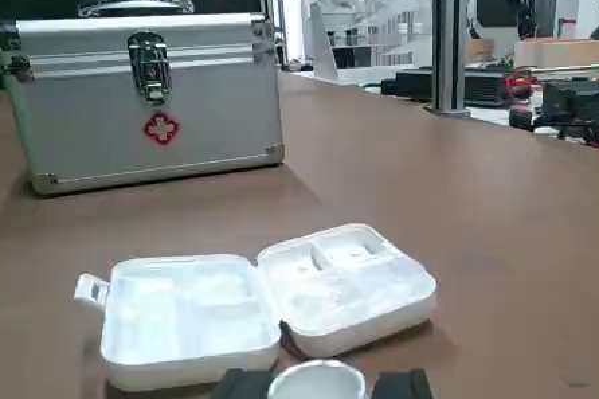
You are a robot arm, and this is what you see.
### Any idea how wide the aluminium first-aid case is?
6.0 in.

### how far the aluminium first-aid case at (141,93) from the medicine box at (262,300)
12.7 in.

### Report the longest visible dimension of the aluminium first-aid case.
9.5 in.

